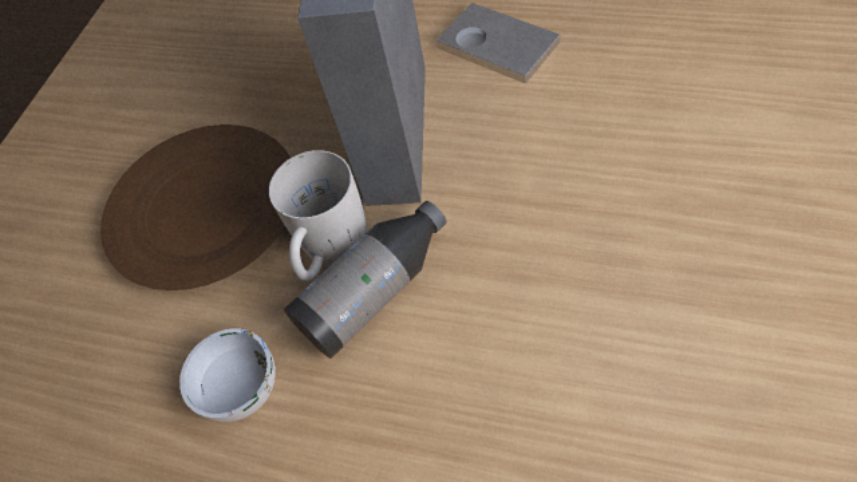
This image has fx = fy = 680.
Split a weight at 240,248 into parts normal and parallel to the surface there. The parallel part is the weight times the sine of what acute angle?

13°.

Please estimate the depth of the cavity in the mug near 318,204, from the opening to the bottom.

9 cm.

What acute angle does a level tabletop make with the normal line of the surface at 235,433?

90°.

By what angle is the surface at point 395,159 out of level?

90°.

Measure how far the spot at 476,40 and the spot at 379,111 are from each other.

28 cm.

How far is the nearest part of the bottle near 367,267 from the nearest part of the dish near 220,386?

3 cm.

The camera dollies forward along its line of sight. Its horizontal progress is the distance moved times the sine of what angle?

33°.

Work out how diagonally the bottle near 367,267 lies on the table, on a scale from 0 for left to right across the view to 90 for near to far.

46°.

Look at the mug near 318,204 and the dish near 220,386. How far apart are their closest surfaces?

6 cm.

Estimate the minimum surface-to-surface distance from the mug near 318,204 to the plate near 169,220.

2 cm.

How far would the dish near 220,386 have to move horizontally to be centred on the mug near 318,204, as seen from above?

17 cm.

